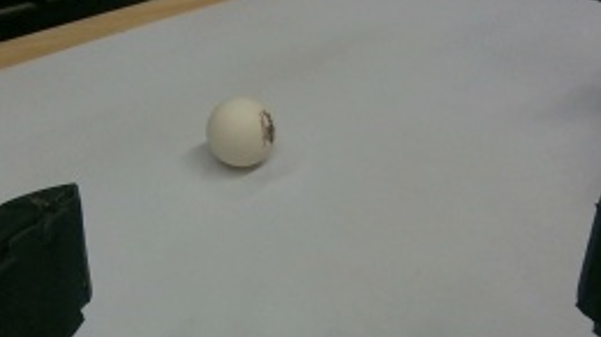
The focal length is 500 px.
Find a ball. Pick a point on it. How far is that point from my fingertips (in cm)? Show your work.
Where the fingertips would meet: at (329, 220), depth ≈ 11.4 cm
Ball: at (241, 130), depth ≈ 27.4 cm
Forward = object depth − fingertip depth = 27.4 − 11.4 = 16.0 cm
Right of the fingertips ≈ -3.4 cm
Down from the fingertips ≈ -3.9 cm
Straight-line distance = √(forward² + right² + down²) = √(16.0² + (-3.4)² + (-3.9)²) = 16.8 cm
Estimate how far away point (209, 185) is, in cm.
28.7
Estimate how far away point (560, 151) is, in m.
0.32
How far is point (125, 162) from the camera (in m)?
0.30
